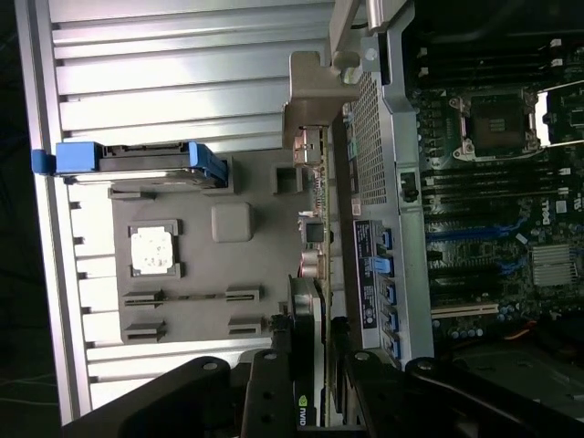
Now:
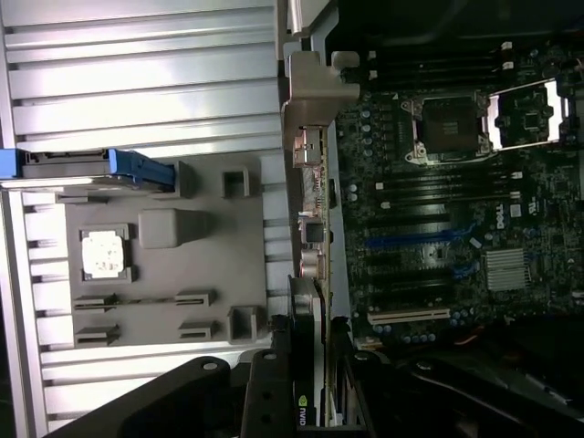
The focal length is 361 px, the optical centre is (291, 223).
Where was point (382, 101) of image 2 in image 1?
[431, 98]
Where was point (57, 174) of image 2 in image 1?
[135, 167]
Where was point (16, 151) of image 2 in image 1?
[94, 144]
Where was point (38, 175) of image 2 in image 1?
[116, 168]
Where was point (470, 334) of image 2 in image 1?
[521, 329]
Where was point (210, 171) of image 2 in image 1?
[261, 166]
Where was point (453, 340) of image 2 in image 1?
[503, 335]
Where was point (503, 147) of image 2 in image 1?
[551, 143]
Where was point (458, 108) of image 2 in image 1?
[505, 105]
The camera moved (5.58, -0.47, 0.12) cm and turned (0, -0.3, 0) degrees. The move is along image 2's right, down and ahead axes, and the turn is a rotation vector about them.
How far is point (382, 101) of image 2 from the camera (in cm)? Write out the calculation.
In image 1: (431, 98)
Lens distortion: small
Without the rotation = (431, 98) rotated by (0, 0.3, 0) degrees = (433, 98)
Disparity in x = 433 - 382 = 51 px
Pixels from centre = 433 - 291 = 142 px
Depth = (focal length * move right - pixels from centre * move ahead) / disparity = (361 * 5.58 - 142 * 0.12) / 51 = (2014.38 - 17.04) / 51 = 1997.34 / 51 = 39.2 cm
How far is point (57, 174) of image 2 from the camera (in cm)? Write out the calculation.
In image 1: (135, 167)
Lens distortion: small
Without the rotation = (135, 167) rotated by (0, 0.3, 0) degrees = (137, 167)
Disparity in x = 137 - 57 = 80 px
Pixels from centre = 137 - 291 = -154 px
Depth = (focal length * move right - pixels from centre * move ahead) / disparity = (361 * 5.58 - (-154) * 0.12) / 80 = (2014.38 - (-18.48)) / 80 = 2032.86 / 80 = 25.4 cm
